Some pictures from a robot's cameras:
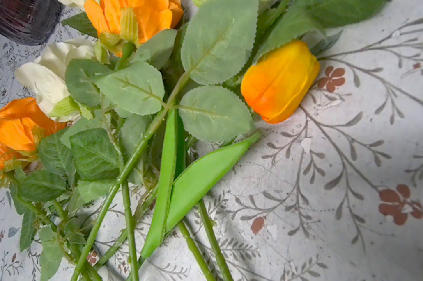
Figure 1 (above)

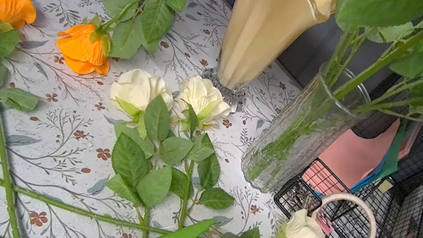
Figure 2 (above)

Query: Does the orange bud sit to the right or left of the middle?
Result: left
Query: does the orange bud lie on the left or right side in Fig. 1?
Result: right
